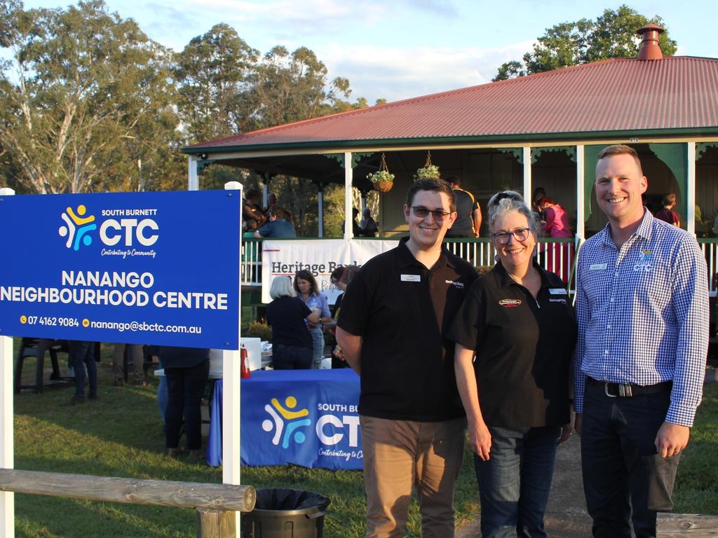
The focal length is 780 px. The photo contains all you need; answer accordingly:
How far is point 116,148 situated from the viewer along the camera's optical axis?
43719mm

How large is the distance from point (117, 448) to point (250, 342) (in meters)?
1.64

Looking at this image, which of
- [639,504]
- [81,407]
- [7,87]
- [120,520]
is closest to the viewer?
[639,504]

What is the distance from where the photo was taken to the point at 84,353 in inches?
389

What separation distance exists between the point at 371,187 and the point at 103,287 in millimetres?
20122

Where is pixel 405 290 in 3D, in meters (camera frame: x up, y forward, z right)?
(-0.10, 3.58, 0.21)

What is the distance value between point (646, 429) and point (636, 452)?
0.11 metres

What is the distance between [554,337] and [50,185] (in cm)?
4298

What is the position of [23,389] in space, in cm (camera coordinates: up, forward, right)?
(-166, 1081, -462)

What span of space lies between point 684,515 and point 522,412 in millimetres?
779

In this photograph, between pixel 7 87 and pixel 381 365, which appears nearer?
pixel 381 365

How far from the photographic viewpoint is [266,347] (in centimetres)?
903

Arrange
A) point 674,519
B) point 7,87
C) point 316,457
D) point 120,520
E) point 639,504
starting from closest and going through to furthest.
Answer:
point 674,519, point 639,504, point 120,520, point 316,457, point 7,87

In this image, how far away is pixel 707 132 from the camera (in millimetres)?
12734

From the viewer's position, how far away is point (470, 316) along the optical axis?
3389 millimetres

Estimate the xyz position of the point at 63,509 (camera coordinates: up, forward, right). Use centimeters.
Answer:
(-181, 588, -222)

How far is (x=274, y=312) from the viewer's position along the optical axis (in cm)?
814

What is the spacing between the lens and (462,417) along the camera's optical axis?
3.69 meters

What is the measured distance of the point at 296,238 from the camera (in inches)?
571

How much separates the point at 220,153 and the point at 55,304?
11898mm

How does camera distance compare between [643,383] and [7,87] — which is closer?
[643,383]

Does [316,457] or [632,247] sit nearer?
[632,247]

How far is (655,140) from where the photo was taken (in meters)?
13.2
